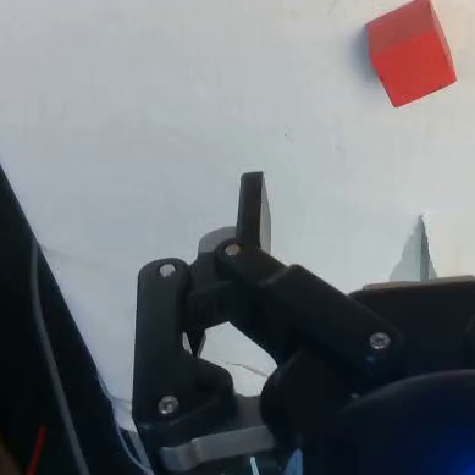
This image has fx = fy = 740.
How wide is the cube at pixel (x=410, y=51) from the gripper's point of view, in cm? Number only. 5.4
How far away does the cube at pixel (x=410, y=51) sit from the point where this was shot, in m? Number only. 0.522
